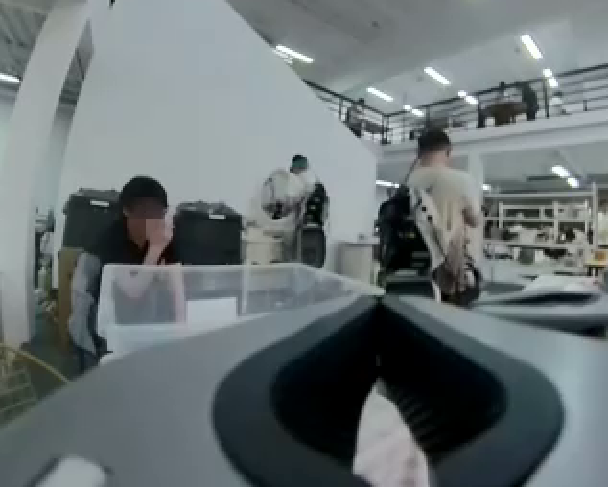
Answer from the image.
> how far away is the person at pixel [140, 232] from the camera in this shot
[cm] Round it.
Around 131 centimetres.
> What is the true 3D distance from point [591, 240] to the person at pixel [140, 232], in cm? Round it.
Around 557 centimetres.
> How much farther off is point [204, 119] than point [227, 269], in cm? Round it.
Around 203 centimetres.
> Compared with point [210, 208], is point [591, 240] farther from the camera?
Yes.
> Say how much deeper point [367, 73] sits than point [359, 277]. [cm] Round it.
Around 321 centimetres.
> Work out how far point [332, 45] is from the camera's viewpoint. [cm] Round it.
Around 681 centimetres.
